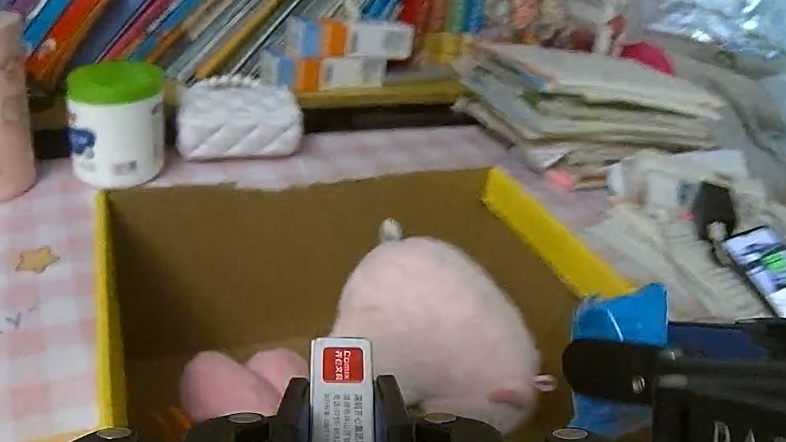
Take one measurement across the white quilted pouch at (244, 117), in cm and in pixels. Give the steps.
True size ≈ 12.7 cm
Edges: (176, 120), (302, 115)
Size in the image = √((302 − 176)² + (120 − 115)²) = 126 px
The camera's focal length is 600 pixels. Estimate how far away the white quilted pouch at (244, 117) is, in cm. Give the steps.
Distance from the camera = focal length × true size ÷ size in the image = 600 × 12.7 ÷ 126 = 60.5 cm
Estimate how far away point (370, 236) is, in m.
0.365
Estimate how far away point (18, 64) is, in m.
0.464
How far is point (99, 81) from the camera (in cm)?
49.9
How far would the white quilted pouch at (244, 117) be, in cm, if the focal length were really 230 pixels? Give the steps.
Distance from the camera = focal length × true size ÷ size in the image = 230 × 12.7 ÷ 126 = 23.2 cm
